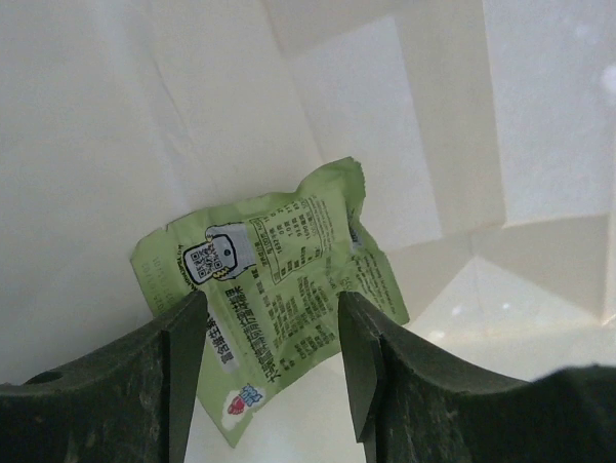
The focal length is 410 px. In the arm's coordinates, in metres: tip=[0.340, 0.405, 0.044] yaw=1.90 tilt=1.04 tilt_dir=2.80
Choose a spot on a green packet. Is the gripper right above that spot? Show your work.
Green packet: at (278, 272)
Spot straight below the gripper: (233, 288)
Gap right in the image ≈ 0.021 m
Gap up in the image ≈ 0.003 m
Image right, in the arm's axes = (cos(yaw), sin(yaw)) = (cos(1.90), sin(1.90)) = (-0.323, 0.946)
Image up, in the arm's axes = (-sin(yaw), cos(yaw)) = (-0.946, -0.323)
Move = gap right × image right + gap up × image up = 0.021 × (-0.323, 0.946) + 0.003 × (-0.946, -0.323) = (-0.010, 0.019) m
New position = tip + move = (0.340, 0.405) + (-0.010, 0.019) = (0.330, 0.424) m
Length of the move = √((-0.010)² + 0.019²) = 0.021 m
Lined up (within 0.02 m)? 0.021 ≥ 0.02, so no
